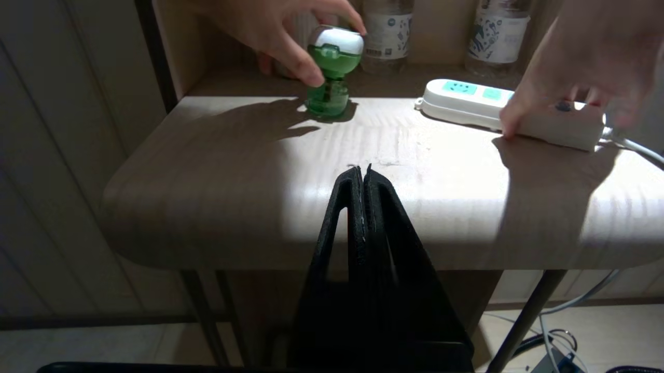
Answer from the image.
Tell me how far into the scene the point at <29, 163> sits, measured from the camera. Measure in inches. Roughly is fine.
Approx. 28 inches
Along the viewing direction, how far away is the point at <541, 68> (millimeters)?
Approx. 252 millimeters
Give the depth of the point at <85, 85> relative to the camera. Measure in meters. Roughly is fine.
Approx. 0.61 meters
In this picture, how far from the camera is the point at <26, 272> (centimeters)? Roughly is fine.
Approx. 92 centimeters
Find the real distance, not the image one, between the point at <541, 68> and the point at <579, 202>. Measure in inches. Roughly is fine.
Approx. 4 inches
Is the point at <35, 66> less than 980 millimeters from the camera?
Yes
